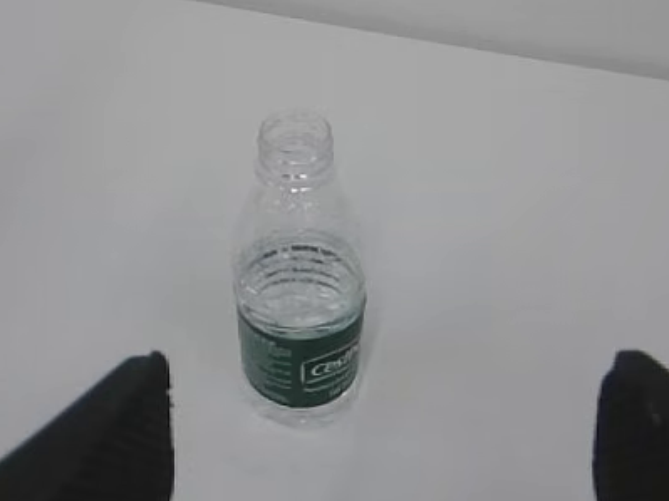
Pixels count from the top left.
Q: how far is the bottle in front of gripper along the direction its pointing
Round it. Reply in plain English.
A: Along where the gripper points, the separation between its tips and the bottle is 21 cm.
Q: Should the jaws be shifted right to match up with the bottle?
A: nope
